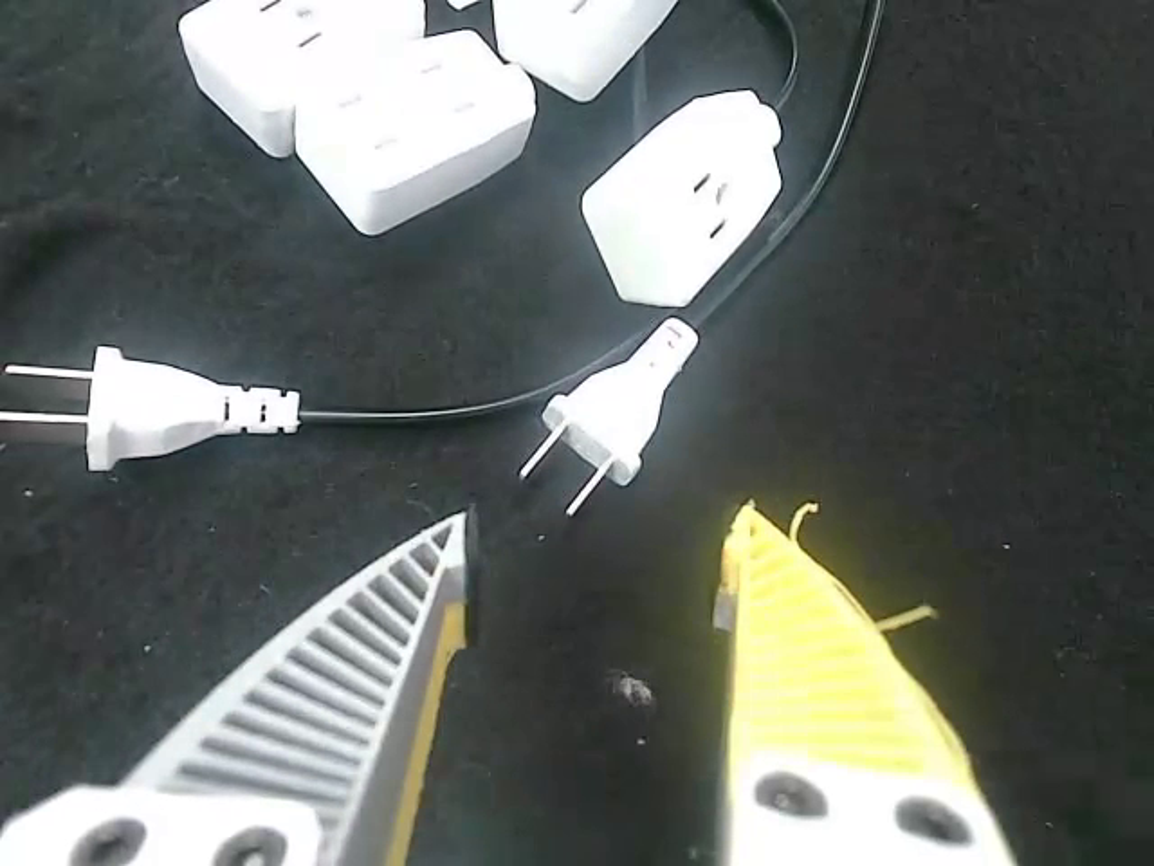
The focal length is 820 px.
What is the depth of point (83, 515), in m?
0.163
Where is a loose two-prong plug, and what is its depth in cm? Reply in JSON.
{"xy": [603, 424], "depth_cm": 17.3}
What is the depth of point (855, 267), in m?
0.214
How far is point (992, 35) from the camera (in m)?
0.252
